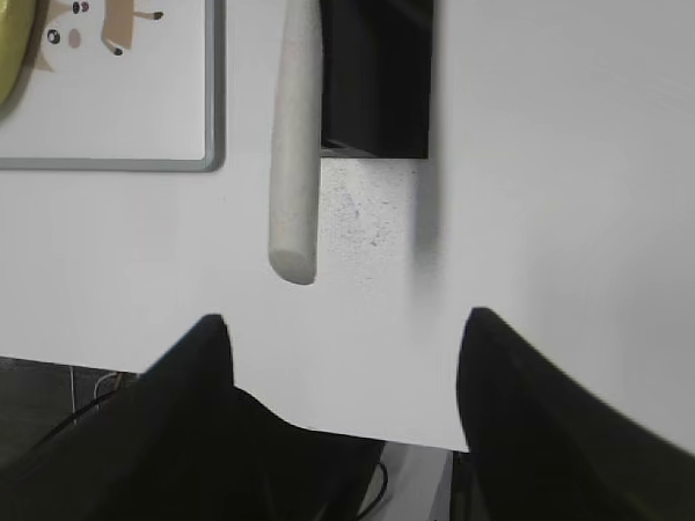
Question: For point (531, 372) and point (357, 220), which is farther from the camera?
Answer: Point (357, 220).

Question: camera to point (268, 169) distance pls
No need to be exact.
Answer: Approximately 38cm.

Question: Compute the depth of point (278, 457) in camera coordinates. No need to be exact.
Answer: Approximately 39cm.

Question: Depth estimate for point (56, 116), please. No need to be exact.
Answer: Approximately 41cm.

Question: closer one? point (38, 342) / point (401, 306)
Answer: Point (401, 306).

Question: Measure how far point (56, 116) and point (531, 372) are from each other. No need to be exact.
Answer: Approximately 42cm.

